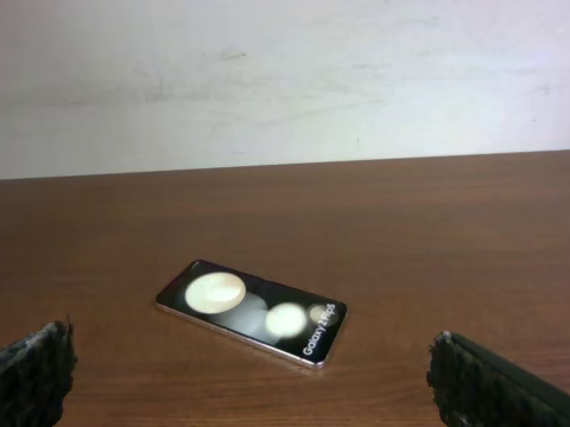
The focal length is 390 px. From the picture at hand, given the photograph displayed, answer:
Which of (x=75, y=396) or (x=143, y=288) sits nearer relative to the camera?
(x=75, y=396)

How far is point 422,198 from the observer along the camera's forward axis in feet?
1.687

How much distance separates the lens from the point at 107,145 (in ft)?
1.950

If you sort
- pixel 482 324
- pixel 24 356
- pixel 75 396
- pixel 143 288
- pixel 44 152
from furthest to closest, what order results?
pixel 44 152 → pixel 143 288 → pixel 482 324 → pixel 75 396 → pixel 24 356

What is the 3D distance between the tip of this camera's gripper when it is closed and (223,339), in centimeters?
23.6

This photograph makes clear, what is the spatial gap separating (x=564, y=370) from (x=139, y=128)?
1.882ft

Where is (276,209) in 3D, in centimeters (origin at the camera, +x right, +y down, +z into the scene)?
(-1.3, -0.5, 50.2)

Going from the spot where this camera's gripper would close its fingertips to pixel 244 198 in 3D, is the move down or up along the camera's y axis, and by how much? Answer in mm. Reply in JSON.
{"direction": "up", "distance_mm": 54}

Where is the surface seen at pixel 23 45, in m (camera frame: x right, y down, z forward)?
(-0.370, -0.238, 0.517)

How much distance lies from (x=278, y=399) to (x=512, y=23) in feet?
1.848

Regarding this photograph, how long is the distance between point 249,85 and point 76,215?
0.998 ft

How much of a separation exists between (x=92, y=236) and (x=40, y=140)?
0.801ft

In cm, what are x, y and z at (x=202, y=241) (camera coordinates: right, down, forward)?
(-9.7, 3.2, 44.4)

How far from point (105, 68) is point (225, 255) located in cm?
34.2

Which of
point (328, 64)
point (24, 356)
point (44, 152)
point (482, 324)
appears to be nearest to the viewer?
point (24, 356)

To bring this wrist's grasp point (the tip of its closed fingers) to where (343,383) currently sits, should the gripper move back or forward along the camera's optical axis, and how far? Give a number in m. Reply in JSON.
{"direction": "forward", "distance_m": 0.185}

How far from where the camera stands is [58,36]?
0.514m

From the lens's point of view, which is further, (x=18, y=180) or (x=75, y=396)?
(x=18, y=180)

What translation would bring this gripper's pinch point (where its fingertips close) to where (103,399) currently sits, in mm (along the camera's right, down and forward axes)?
(-124, 101, 174)

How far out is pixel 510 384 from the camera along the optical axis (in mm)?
74

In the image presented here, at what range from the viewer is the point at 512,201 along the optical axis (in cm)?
50.0

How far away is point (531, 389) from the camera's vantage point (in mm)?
70

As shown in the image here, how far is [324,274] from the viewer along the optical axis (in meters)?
0.387

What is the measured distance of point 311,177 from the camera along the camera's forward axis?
1.901 ft

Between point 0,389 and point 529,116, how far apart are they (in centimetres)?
70.2

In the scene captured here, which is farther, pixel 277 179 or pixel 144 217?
pixel 277 179

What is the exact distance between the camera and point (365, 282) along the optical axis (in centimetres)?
37.5
